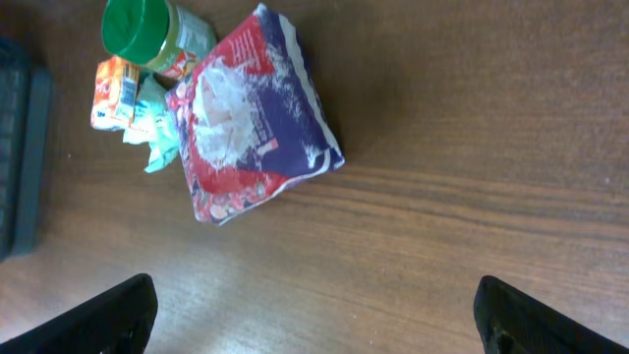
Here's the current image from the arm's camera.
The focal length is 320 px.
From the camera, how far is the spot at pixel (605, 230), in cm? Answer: 17.1
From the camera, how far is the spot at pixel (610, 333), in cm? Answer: 16.8
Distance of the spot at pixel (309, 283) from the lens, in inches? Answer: 10.3
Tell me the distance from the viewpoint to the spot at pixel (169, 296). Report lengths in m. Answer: 0.348
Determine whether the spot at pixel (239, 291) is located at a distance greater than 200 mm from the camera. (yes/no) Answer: Yes.
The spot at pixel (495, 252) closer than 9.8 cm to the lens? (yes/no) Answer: No.
